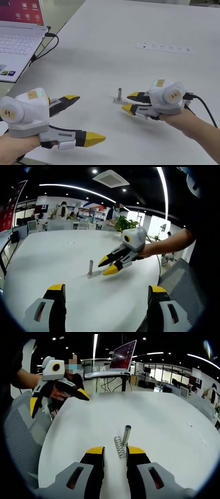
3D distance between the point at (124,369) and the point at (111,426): 365 millimeters
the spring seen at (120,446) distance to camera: 157 millimeters
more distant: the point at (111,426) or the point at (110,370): the point at (110,370)
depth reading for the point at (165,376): 3759 millimeters
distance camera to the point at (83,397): 192 millimeters
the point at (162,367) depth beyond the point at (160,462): 3569 millimeters
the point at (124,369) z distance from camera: 385 millimeters
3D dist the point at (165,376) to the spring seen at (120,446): 5984 millimeters
